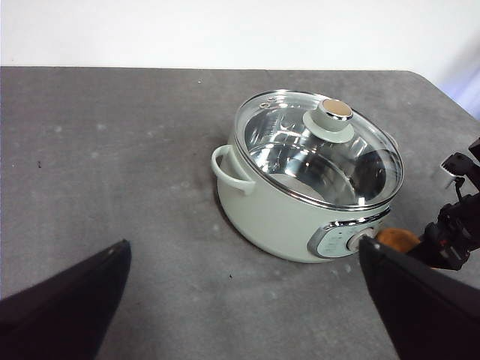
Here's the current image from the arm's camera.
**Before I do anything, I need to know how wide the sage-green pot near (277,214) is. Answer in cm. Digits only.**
21.5

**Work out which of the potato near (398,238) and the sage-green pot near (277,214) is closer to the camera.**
sage-green pot

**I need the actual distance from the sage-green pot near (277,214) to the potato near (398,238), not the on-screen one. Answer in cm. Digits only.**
21.4

